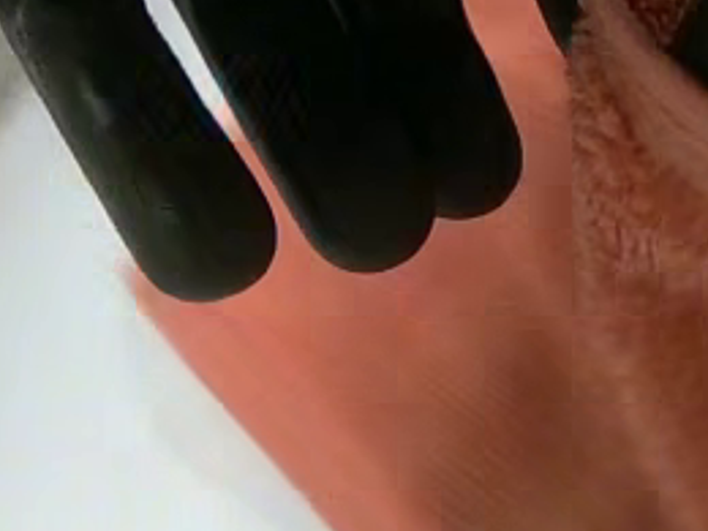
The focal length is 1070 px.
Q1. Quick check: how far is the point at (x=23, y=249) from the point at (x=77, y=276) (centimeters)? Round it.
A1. Roughly 6 centimeters.

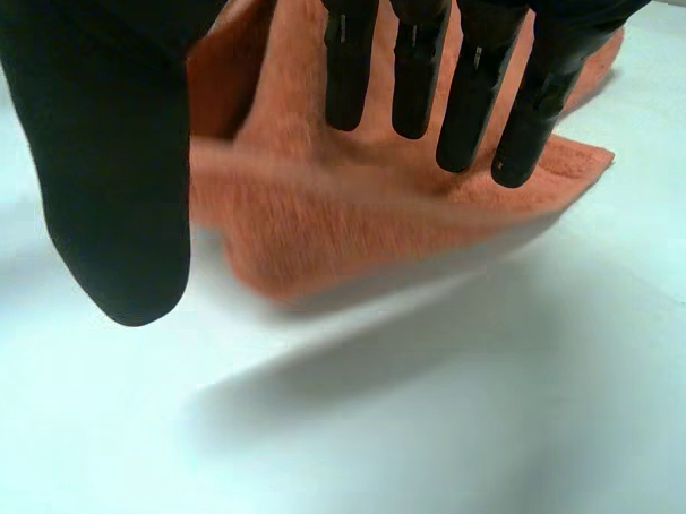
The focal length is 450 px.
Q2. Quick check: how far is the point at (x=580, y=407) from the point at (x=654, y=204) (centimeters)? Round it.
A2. Roughly 16 centimeters.

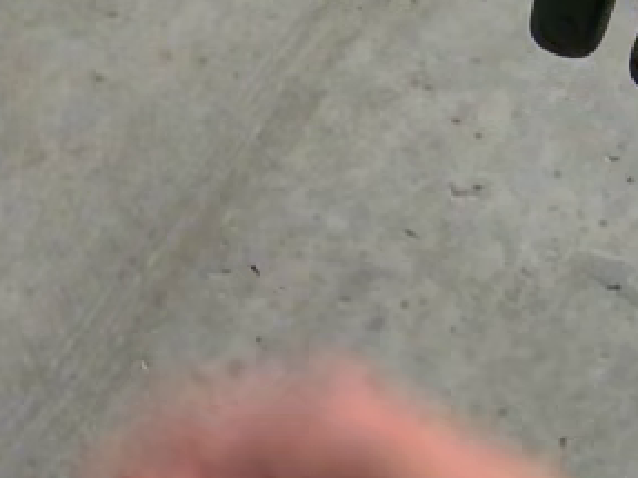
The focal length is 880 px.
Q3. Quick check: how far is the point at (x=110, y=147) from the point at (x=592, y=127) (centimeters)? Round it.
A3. Roughly 39 centimeters.

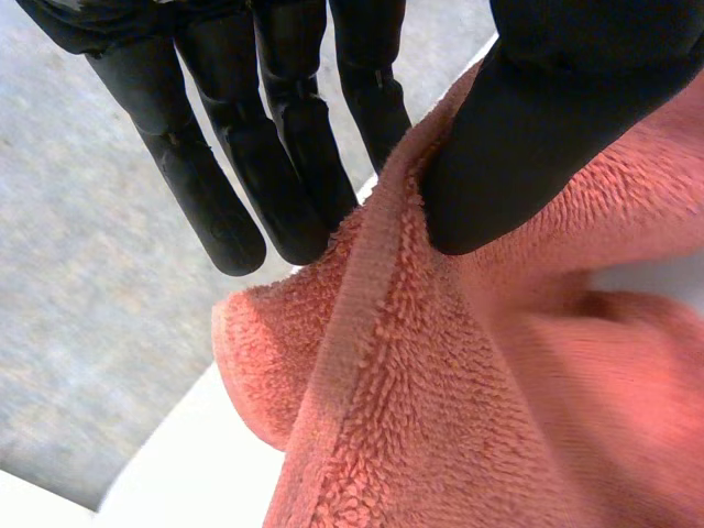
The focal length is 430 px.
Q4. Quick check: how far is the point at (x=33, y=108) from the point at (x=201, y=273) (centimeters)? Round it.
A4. Roughly 28 centimeters.

